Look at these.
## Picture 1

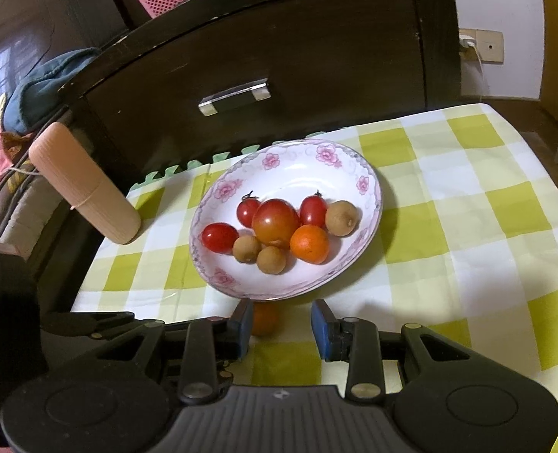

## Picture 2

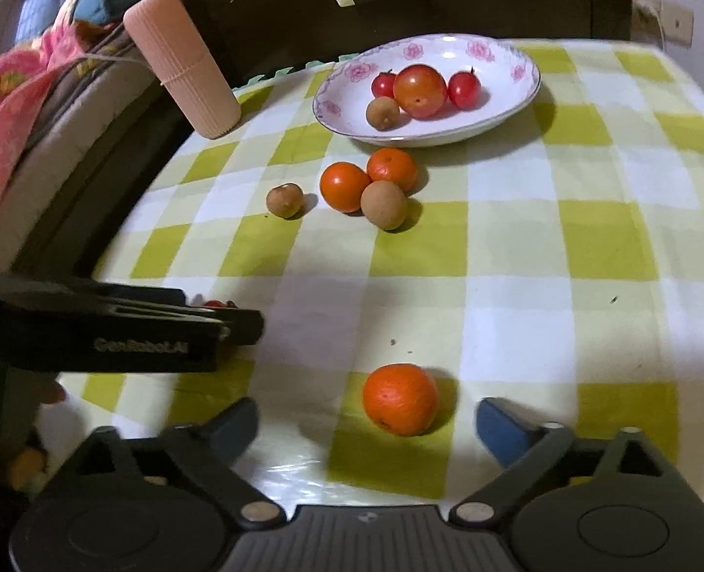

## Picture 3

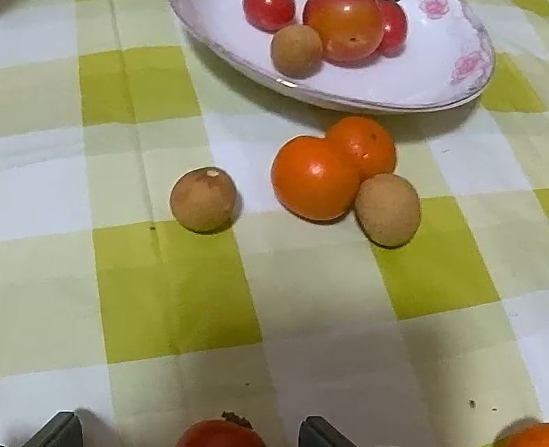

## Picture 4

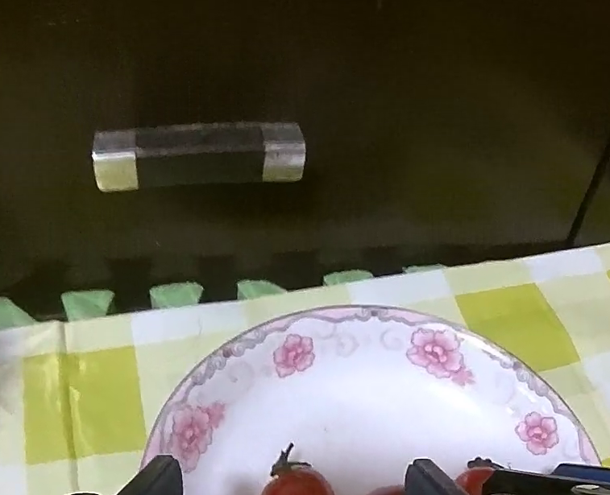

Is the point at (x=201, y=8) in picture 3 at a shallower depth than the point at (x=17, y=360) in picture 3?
no

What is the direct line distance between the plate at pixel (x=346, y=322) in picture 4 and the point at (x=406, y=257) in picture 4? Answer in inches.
around 3.3 in

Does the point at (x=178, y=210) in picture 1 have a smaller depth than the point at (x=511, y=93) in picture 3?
no

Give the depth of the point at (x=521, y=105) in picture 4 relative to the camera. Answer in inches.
around 11.1 in

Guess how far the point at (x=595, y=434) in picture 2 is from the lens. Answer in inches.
around 4.8 in

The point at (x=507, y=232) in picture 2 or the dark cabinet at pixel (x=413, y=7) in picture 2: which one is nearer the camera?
the point at (x=507, y=232) in picture 2

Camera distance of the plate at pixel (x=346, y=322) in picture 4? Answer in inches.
around 10.2 in

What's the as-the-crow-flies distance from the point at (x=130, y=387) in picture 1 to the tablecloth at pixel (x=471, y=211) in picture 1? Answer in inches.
around 10.4 in

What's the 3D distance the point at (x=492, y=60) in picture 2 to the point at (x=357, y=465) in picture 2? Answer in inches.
around 12.9 in

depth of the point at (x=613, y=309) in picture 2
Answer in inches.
around 5.8 in

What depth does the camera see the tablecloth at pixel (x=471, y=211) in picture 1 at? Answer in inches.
around 8.4 in

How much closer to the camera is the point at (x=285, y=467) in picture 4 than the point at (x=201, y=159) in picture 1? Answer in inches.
7.9 in

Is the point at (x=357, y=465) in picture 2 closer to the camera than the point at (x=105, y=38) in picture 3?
yes

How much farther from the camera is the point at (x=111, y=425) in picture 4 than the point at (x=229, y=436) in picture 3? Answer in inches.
4.2 in

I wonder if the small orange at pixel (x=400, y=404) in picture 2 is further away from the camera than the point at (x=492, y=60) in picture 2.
no

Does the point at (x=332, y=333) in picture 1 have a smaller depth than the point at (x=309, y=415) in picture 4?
yes

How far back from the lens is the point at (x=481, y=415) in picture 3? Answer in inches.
around 7.1 in

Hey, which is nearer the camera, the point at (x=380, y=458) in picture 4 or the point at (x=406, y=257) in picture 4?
the point at (x=380, y=458) in picture 4

